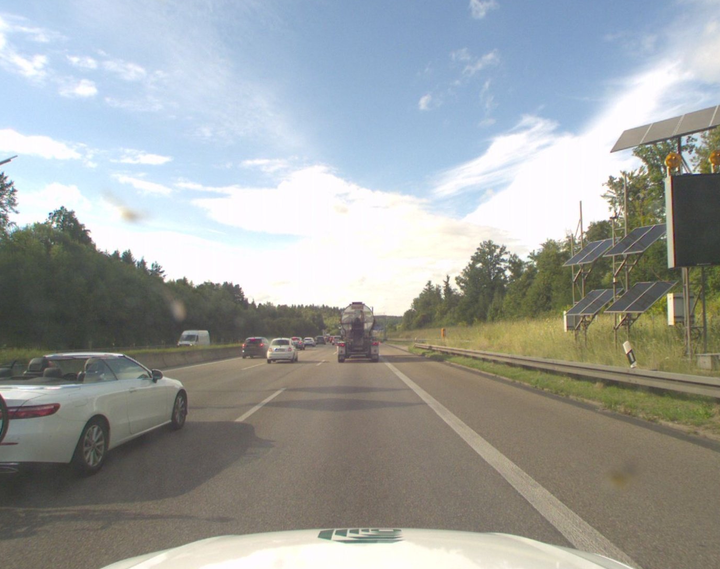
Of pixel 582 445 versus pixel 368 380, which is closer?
pixel 582 445

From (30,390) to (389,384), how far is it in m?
12.0

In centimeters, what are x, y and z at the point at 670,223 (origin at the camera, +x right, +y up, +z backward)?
(709, 134, -1193)

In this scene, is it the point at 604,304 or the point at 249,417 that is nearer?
the point at 249,417

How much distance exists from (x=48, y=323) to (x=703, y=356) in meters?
62.6

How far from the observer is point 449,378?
1751 centimetres

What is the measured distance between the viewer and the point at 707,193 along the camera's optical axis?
1180cm

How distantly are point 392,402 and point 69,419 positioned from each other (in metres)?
7.24

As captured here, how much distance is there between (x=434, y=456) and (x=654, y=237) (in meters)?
11.0

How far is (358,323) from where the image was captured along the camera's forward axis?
98.7ft

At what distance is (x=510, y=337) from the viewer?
3423 centimetres

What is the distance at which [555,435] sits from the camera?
7.43 m

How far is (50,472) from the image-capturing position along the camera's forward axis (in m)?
4.90

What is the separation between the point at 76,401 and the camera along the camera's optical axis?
5459mm

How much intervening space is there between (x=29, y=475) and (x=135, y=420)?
214 cm

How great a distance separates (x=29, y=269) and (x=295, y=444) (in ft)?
176

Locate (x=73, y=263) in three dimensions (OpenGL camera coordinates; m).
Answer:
(-33.32, 2.28, -59.23)

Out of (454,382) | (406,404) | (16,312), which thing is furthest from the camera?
(16,312)

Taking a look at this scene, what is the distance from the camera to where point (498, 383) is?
1548cm

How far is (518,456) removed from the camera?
6.09 metres

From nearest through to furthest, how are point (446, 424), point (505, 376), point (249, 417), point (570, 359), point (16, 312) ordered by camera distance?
point (446, 424)
point (249, 417)
point (570, 359)
point (505, 376)
point (16, 312)

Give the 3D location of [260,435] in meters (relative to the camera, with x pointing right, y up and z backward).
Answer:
(-1.56, -2.34, -7.76)
